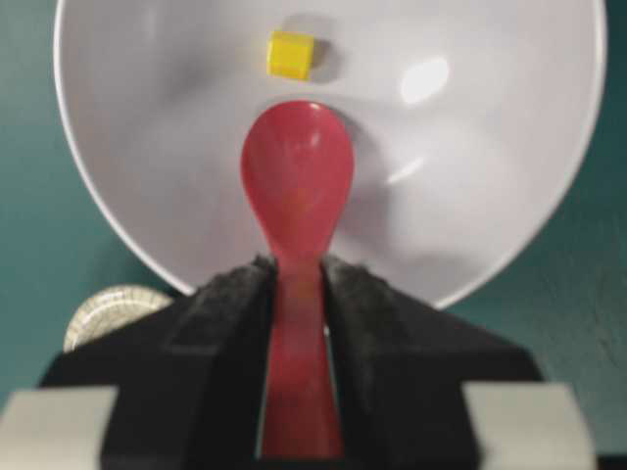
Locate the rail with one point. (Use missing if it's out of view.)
missing
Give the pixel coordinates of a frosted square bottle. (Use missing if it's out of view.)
missing
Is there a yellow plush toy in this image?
Nope
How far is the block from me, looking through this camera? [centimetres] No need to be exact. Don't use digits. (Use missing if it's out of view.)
Twenty-two centimetres
